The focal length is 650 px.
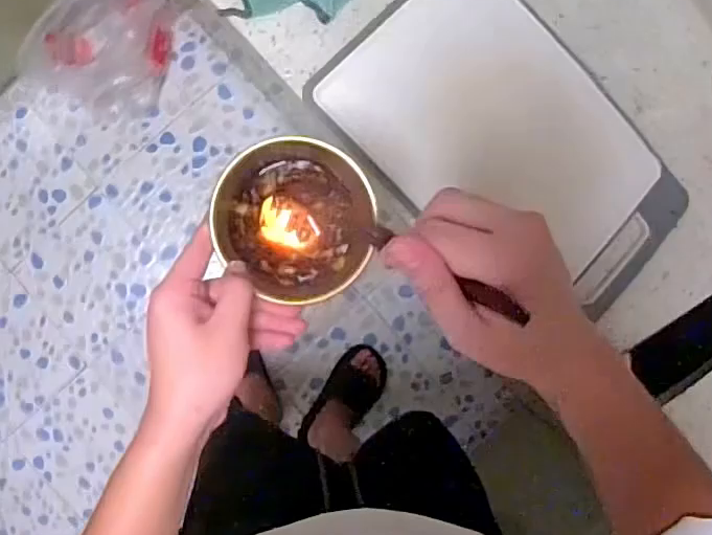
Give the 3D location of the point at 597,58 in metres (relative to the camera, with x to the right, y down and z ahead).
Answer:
(0.314, -0.257, 0.749)

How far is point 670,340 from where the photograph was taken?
78.3 cm

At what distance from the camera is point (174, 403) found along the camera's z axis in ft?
1.286

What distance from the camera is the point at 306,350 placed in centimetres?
148.1

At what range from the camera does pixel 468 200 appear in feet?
1.125

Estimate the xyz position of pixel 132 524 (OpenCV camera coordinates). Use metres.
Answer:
(-0.138, 0.167, 0.374)

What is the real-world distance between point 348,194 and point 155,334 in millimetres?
175

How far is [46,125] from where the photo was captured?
1386 millimetres

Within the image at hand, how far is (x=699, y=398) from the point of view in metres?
0.797

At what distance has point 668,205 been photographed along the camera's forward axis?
0.758 meters

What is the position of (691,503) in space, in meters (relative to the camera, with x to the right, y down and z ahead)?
(0.228, 0.152, 0.366)

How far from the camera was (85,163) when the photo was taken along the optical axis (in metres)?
1.389

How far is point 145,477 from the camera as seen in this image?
0.381m
